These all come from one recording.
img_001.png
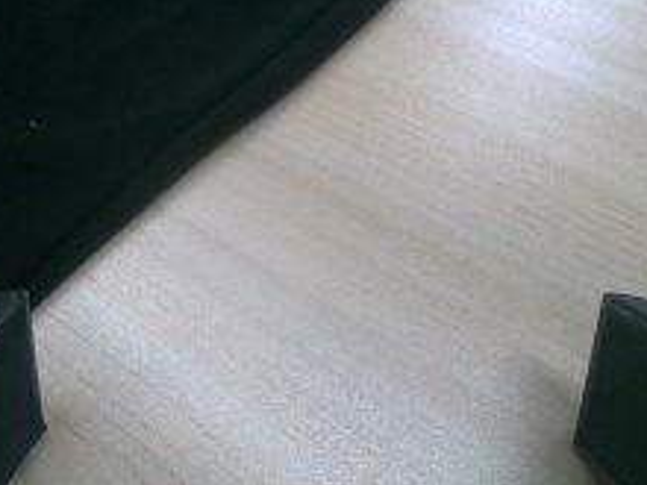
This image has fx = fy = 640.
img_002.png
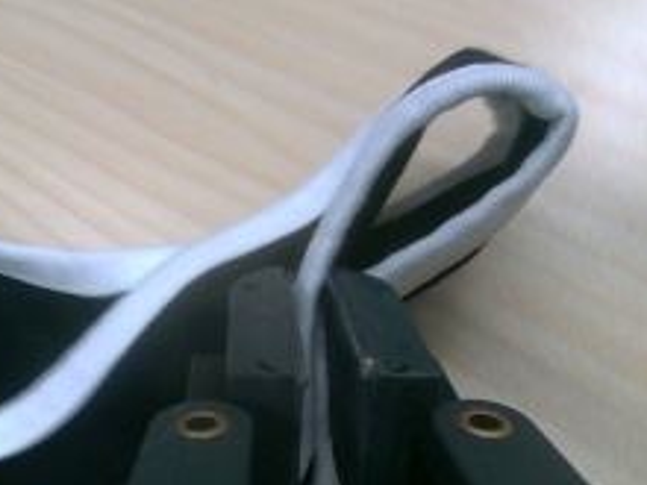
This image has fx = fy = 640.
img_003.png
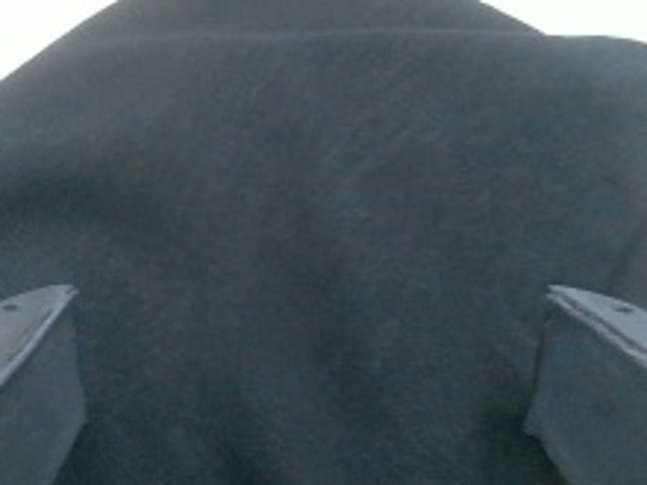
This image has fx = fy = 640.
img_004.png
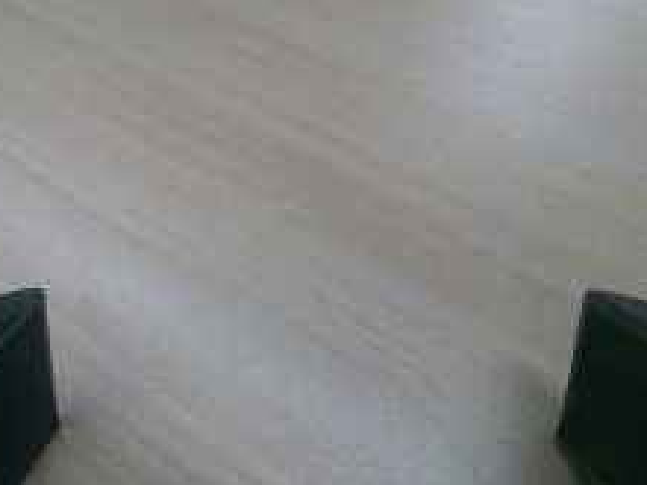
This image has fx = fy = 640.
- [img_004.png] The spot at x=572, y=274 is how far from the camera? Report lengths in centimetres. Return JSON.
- {"answer_cm": 12.6}
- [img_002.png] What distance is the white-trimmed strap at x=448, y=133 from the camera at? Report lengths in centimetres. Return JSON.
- {"answer_cm": 18.0}
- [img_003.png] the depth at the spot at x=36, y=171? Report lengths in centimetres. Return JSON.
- {"answer_cm": 14.5}
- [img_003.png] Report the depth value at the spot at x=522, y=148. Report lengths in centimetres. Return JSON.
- {"answer_cm": 16.9}
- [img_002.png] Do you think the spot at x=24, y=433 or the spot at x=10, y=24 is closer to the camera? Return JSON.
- {"answer": "spot at x=24, y=433"}
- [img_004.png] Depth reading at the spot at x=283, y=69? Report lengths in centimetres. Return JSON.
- {"answer_cm": 14.8}
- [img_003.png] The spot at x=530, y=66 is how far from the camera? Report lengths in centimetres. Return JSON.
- {"answer_cm": 18.0}
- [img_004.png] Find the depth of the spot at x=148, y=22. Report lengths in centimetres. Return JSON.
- {"answer_cm": 15.2}
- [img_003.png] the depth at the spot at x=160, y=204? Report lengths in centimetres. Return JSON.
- {"answer_cm": 14.8}
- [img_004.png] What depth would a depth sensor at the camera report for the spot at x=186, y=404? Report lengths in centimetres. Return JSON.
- {"answer_cm": 10.3}
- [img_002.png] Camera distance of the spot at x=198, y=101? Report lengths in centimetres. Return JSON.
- {"answer_cm": 19.0}
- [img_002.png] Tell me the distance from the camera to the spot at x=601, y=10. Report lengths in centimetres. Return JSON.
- {"answer_cm": 20.7}
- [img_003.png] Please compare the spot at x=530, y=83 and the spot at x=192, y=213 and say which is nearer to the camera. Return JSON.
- {"answer": "spot at x=192, y=213"}
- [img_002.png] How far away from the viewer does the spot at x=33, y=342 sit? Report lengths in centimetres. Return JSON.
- {"answer_cm": 16.0}
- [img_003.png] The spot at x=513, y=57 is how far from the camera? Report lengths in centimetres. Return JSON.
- {"answer_cm": 18.1}
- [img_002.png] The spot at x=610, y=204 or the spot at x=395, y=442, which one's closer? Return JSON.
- {"answer": "spot at x=395, y=442"}
